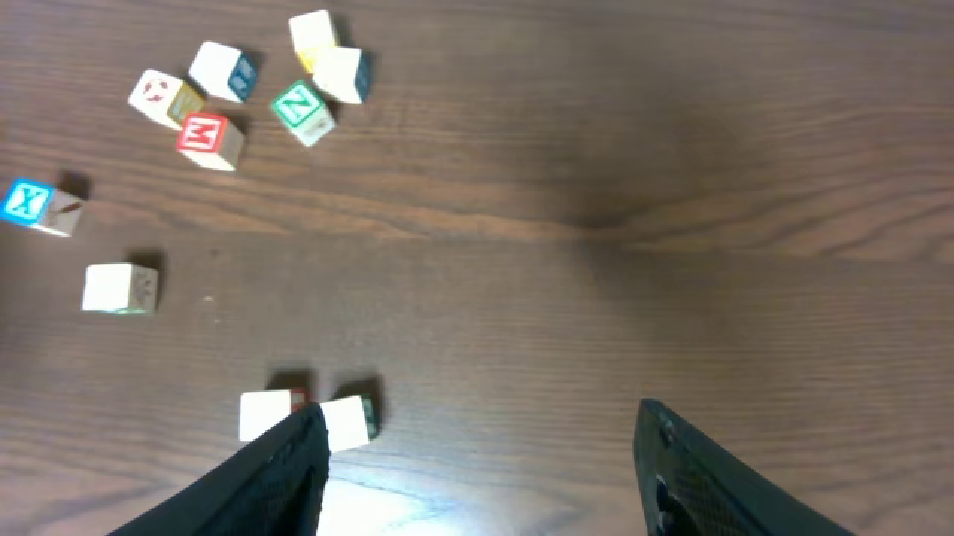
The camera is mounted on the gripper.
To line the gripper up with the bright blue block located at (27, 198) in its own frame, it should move 31.8cm left and 2.7cm down.
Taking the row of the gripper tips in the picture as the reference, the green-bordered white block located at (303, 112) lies above it.
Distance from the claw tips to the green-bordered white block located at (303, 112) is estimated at 31.9cm.
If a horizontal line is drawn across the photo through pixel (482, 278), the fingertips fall below it.
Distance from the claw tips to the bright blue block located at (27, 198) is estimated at 40.9cm.
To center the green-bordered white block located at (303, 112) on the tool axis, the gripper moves 12.5cm left and 2.7cm up.
